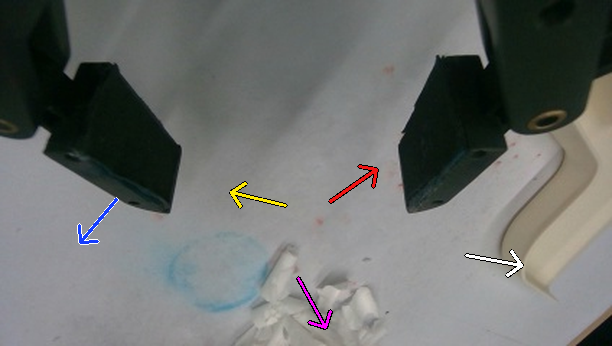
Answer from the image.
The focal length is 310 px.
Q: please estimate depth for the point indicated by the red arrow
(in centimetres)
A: It's 14.6 centimeters away.
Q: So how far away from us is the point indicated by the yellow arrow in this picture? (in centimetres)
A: 12.9 centimeters or so.
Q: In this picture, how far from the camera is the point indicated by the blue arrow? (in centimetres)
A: It's roughly 12.0 centimeters from the lens.
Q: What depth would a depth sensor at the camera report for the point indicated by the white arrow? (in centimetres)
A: It's roughly 18.7 centimeters from the lens.
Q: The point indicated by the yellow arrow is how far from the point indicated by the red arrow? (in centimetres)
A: It comes to 6.6 centimeters.
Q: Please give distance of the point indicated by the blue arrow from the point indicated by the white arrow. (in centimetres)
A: Estimated: 22.9 centimeters.
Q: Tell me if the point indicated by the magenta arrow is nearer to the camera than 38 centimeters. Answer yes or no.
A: yes
